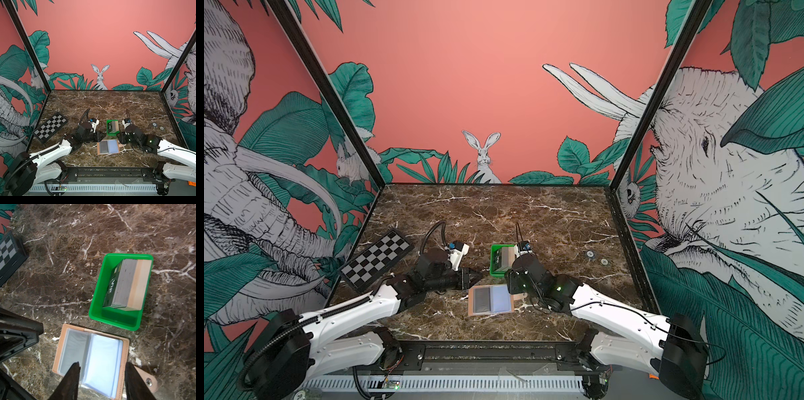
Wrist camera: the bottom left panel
Identify whether the end effector should move up or down in the wrist image to point at the black VIP card located at x=109, y=285.
up
Am I, at my fingertips, closer than 8 centimetres to the dark grey card located at x=74, y=348? Yes or no?
no
From the camera, how far is the light blue card located at x=103, y=356? A rough figure will do. Write numbers in words.
twenty-two centimetres
So how far away from us is the black VIP card located at x=109, y=285 in this picture? A rough figure will do. Write numbers in words.
twenty-four centimetres
